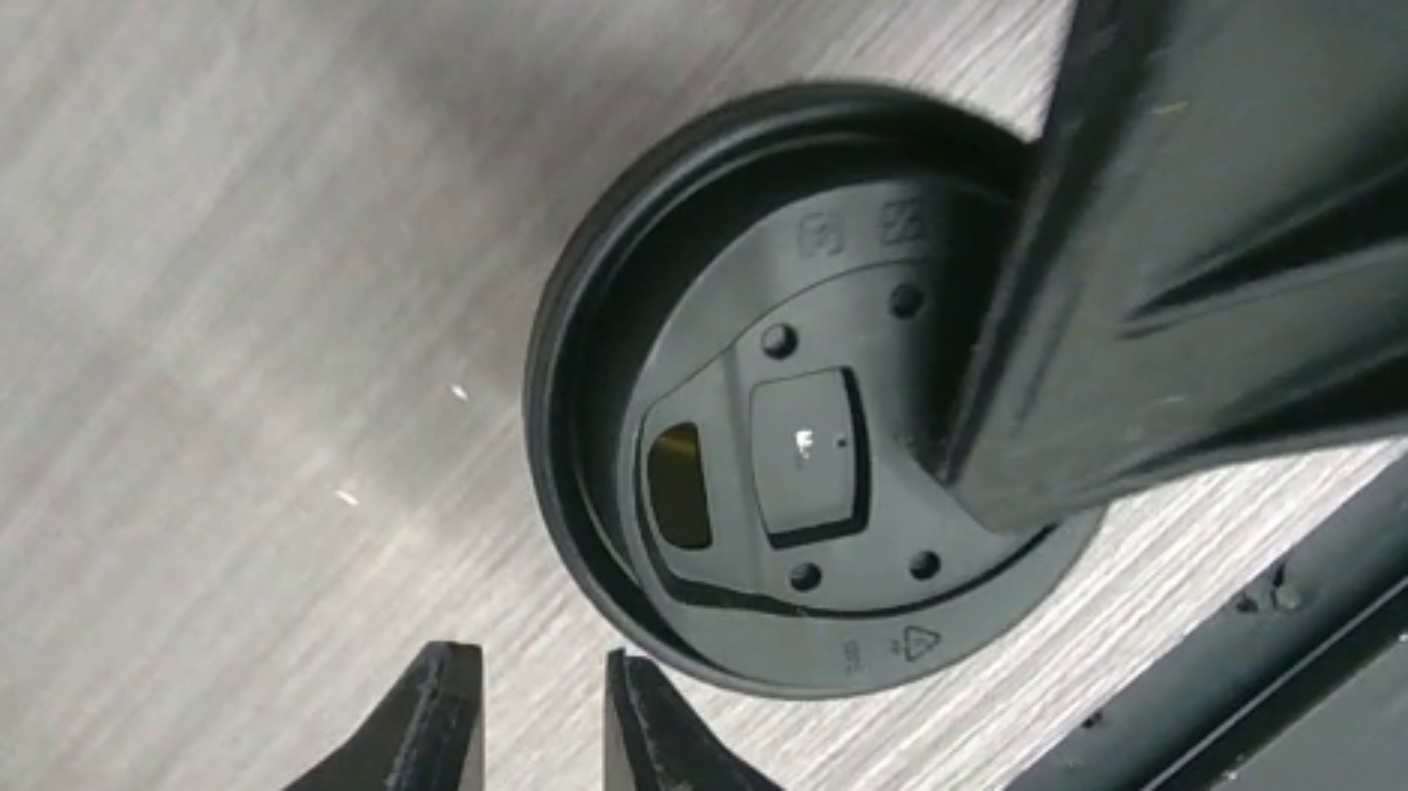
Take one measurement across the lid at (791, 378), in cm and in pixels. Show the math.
Actual span ≈ 8.1 cm
Opposite edges: (737, 104), (854, 691)
Apparent span = sqrt((854 - 737)^2 + (691 - 104)^2) = 599 px
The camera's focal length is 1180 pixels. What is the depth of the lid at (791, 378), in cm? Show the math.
Depth = focal length * actual span / apparent span = 1180 * 8.1 / 599 = 16.0 cm
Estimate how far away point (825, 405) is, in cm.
15.3
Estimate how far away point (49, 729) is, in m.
0.278
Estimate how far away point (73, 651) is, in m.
0.271
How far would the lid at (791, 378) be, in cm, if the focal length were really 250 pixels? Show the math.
Depth = focal length * actual span / apparent span = 250 * 8.1 / 599 = 3.4 cm
